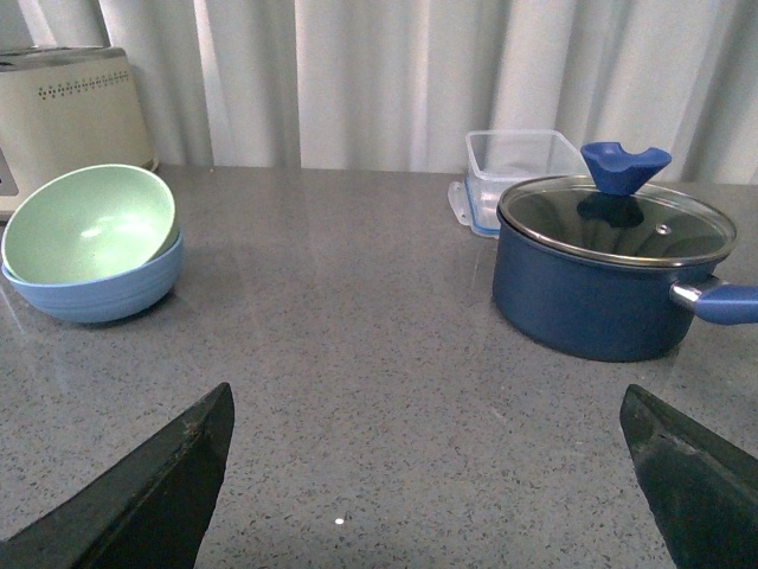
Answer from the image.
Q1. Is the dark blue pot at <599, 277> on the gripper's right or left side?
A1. For the dark blue pot at <599, 277>, it's right.

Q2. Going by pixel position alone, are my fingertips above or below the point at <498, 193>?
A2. The fingertips appear below the point at <498, 193> in the 2D image.

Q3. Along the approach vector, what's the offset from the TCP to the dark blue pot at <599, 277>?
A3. It's 20.4 centimeters.

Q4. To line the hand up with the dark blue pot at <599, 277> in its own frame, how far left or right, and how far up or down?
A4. Move the gripper 14.0 centimeters right and 8.2 centimeters down.

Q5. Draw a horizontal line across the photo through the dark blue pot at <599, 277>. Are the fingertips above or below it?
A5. The fingertips appear below the dark blue pot at <599, 277> in the photo.

